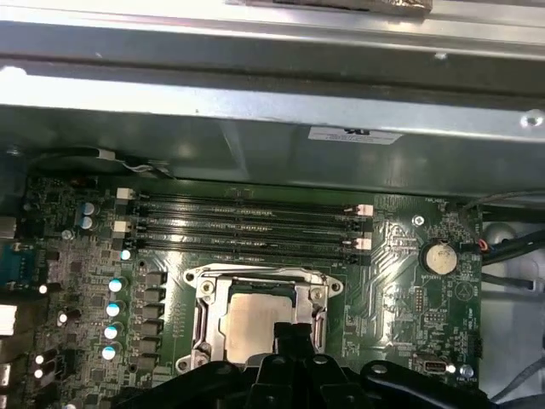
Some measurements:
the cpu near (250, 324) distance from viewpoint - 20.8 cm
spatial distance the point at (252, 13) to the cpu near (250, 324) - 22.8 cm
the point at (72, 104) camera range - 7.4 cm
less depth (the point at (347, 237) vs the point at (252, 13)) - The point at (347, 237)
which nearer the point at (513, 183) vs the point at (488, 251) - The point at (513, 183)
